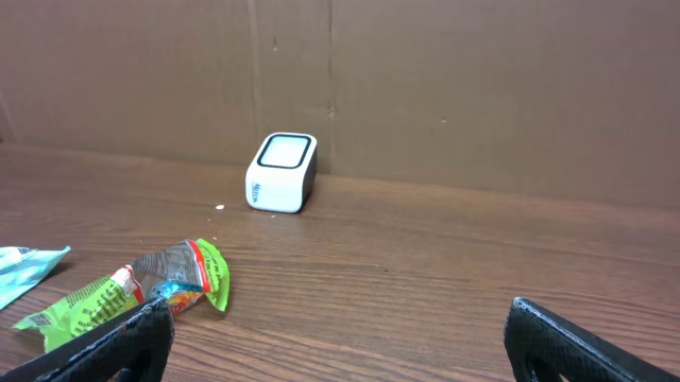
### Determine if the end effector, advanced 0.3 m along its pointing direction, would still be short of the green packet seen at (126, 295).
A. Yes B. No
B. No

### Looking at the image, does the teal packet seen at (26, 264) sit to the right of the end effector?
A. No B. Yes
A. No

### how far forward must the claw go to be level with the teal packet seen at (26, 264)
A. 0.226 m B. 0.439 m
A. 0.226 m

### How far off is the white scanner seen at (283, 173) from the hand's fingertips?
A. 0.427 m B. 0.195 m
A. 0.427 m

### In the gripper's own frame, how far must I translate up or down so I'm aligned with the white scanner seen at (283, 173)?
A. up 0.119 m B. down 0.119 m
B. down 0.119 m

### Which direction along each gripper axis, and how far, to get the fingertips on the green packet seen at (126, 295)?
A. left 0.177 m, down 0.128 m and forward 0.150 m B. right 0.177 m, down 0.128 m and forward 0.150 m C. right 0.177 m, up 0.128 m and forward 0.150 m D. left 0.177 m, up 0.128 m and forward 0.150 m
A. left 0.177 m, down 0.128 m and forward 0.150 m

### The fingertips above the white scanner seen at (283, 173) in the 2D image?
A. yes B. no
B. no

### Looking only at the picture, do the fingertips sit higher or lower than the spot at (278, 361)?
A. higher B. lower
A. higher

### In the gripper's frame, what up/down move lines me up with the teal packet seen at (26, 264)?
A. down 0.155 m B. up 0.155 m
A. down 0.155 m

